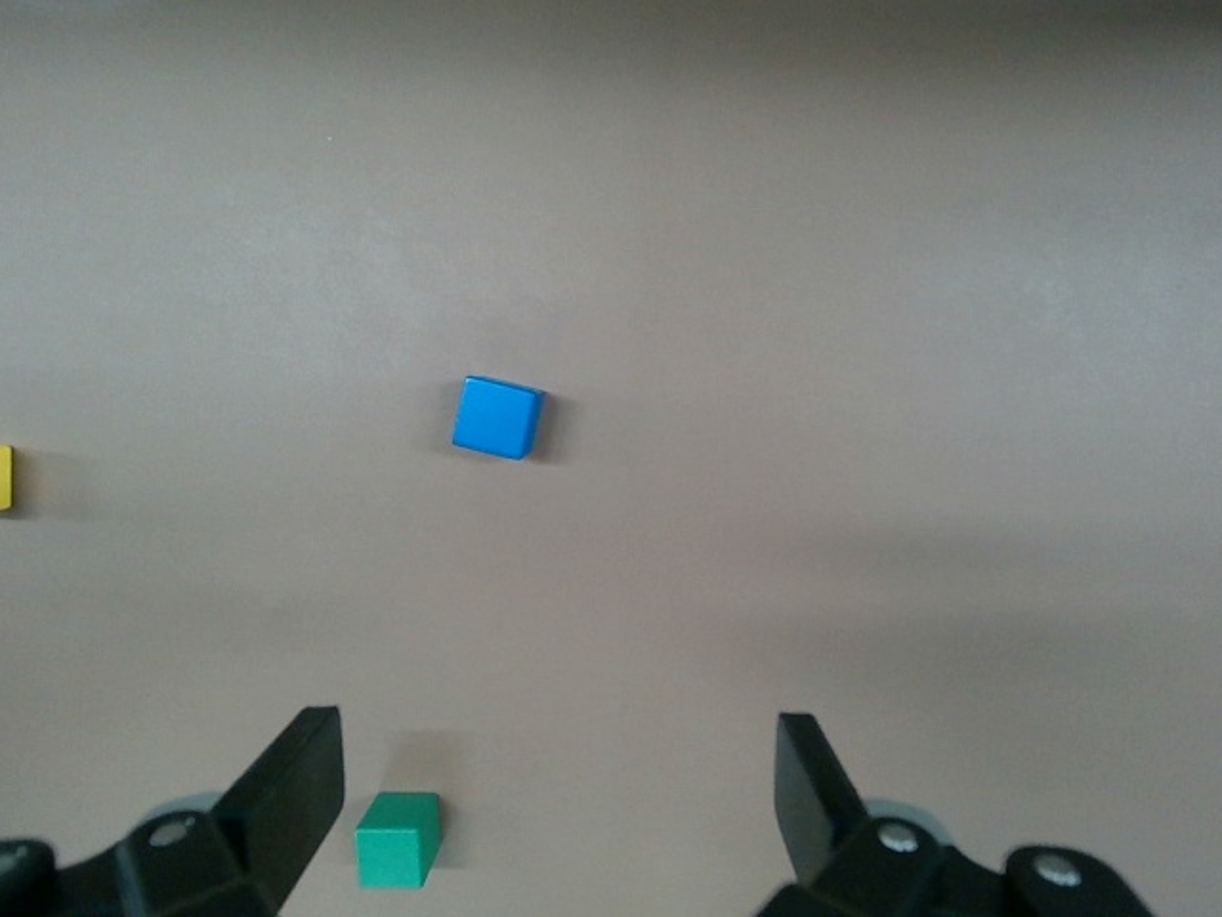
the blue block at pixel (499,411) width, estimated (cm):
5
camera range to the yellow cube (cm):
57
